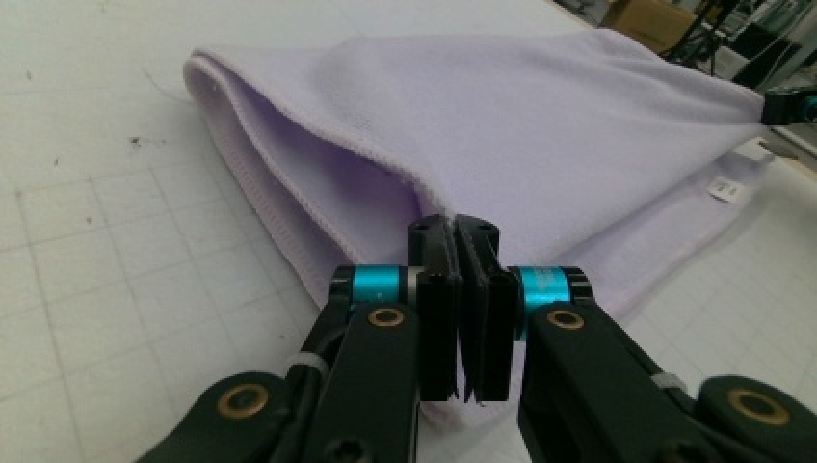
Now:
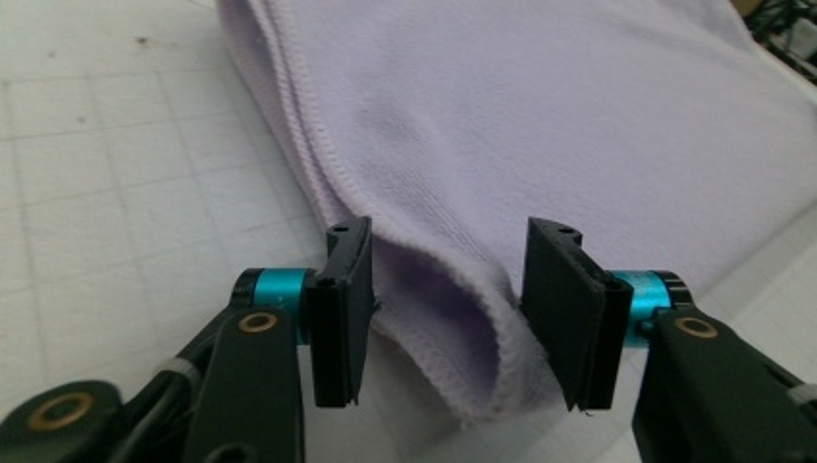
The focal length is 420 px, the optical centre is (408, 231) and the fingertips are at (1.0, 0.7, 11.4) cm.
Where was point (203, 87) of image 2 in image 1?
[192, 178]
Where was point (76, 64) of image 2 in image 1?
[79, 169]
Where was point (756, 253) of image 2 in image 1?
[682, 276]
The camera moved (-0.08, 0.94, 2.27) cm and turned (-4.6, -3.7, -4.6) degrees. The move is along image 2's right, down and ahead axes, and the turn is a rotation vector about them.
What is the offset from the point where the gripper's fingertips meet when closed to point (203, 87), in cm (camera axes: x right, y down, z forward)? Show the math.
Match in image 1: (192, 178)
Lens distortion: small
Corrected for the turn = (192, 178) rotated by (4.6, 3.7, 4.6) degrees = (228, 130)
Shift in y = 130 - 87 = 43 px
Pixels from centre = 130 - 231 = -101 px
Depth = (focal length × move down - pixels from centre × move ahead) / shift = (420 × 0.94 - (-101) × 2.27) / 43 = (394.8 - (-229.27)) / 43 = 624.07 / 43 = 14.5 cm
Right of the camera = (x - centre x) × depth / focal length = (203 - 408) × 14.5 / 420 = -7.1 cm
Down from the camera = (y - centre y) × depth / focal length = (87 - 231) × 14.5 / 420 = -5.0 cm
Offset = (right, down, depth) - fingertips = (-7.1, -5.0, 14.5) - (1.0, 0.7, 11.4) = (-8.1, -5.7, 3.1) cm
Is that point where the fingertips would close? no
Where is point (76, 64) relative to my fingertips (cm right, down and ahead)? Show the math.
Match in image 1: (79, 169)
Lens distortion: small
Corrected for the turn = (79, 169) rotated by (4.6, 3.7, 4.6) degrees = (123, 113)
Shift in y = 113 - 64 = 49 px
Pixels from centre = 113 - 231 = -118 px
Depth = (focal length × move down - pixels from centre × move ahead) / shift = (420 × 0.94 - (-118) × 2.27) / 49 = (394.8 - (-267.86)) / 49 = 662.66 / 49 = 13.5 cm
Right of the camera = (x - centre x) × depth / focal length = (76 - 408) × 13.5 / 420 = -10.7 cm
Down from the camera = (y - centre y) × depth / focal length = (64 - 231) × 13.5 / 420 = -5.4 cm
Offset = (right, down, depth) - fingertips = (-10.7, -5.4, 13.5) - (1.0, 0.7, 11.4) = (-11.7, -6.1, 2.1) cm
Is that point where the fingertips would close? no
